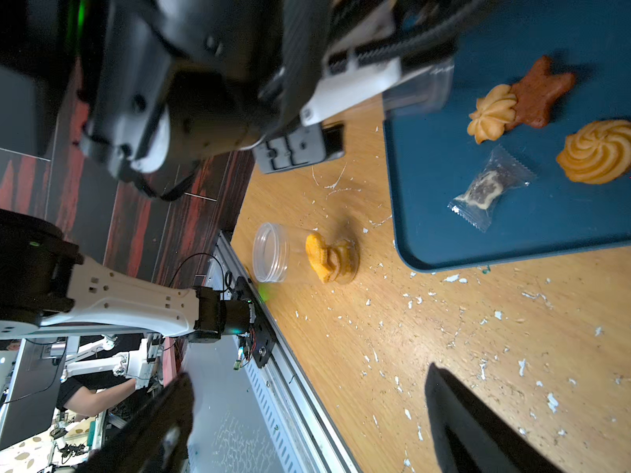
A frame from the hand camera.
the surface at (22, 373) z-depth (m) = 0.724
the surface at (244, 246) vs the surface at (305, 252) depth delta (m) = 0.312
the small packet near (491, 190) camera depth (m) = 0.226
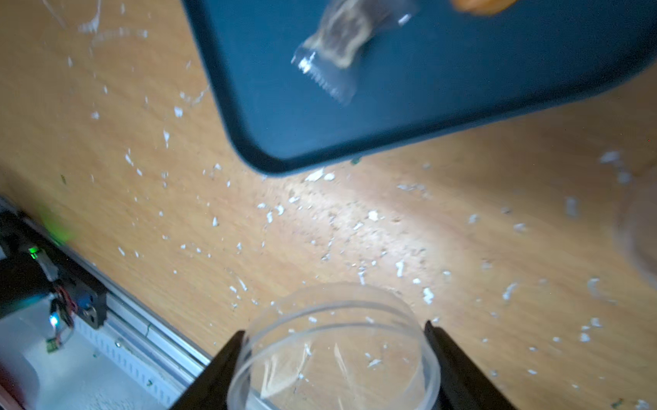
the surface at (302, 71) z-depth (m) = 0.153
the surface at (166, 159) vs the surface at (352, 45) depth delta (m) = 0.095
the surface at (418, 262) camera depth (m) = 0.165
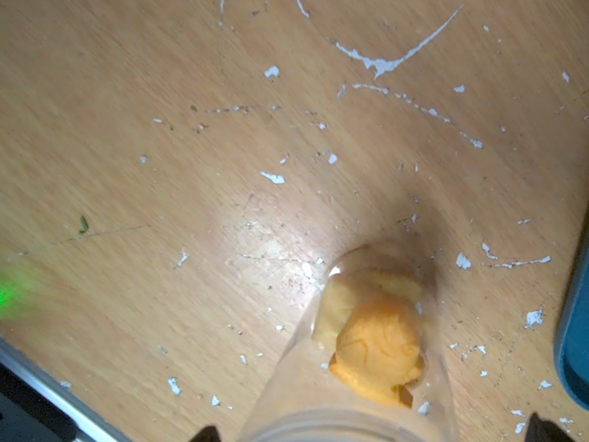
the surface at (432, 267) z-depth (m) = 0.171
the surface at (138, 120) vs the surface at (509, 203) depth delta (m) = 0.039
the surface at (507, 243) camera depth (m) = 0.159
